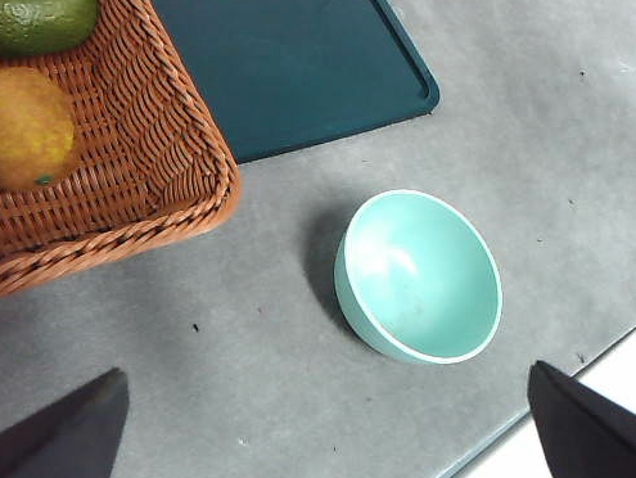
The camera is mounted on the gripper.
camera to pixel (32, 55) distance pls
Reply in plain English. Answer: Looking through the camera, pixel (32, 55) is about 35cm away.
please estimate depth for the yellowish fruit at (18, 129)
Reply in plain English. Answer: In camera coordinates, the yellowish fruit at (18, 129) has a depth of 30cm.
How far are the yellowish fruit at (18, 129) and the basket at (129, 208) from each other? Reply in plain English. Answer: The actual distance between the yellowish fruit at (18, 129) and the basket at (129, 208) is close to 8cm.
